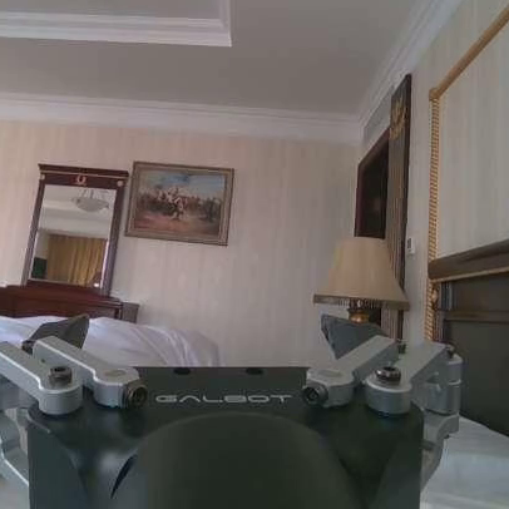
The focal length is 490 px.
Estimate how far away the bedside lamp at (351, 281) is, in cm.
224.3
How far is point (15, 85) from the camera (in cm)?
395.5
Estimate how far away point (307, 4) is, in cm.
252.0
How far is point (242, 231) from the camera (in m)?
3.710
